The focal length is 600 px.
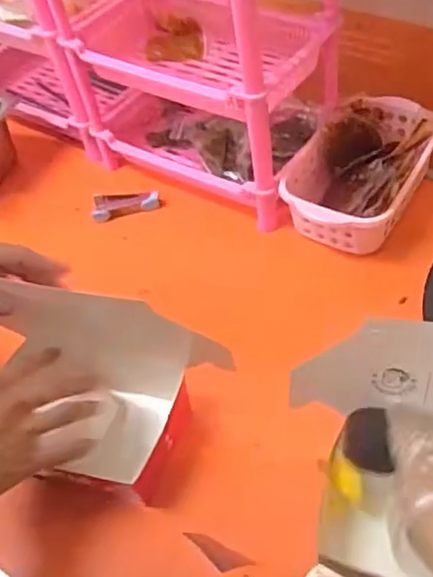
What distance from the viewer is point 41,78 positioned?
1061 mm

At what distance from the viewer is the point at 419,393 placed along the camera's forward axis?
488 millimetres

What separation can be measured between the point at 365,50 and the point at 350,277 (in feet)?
1.166

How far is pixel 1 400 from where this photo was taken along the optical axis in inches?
21.08

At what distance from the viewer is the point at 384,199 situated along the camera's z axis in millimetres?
662

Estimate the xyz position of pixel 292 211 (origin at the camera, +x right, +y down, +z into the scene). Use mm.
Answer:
(97, -96, 738)

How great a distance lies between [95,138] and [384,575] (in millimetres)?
666

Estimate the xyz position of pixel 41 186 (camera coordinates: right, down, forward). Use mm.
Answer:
(-249, -149, 900)

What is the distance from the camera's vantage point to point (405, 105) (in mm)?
787

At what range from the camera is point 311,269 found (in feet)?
2.529

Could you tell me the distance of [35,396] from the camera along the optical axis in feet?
1.820

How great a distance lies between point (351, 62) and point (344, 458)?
627mm

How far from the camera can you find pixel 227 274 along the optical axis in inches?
29.70

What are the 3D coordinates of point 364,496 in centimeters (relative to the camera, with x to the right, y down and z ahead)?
(12.5, 17.2, 49.0)

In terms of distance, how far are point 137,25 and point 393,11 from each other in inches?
13.90

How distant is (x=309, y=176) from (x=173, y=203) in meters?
0.196

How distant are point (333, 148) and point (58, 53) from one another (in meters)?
0.369

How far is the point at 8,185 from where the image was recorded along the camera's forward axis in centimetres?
89.6
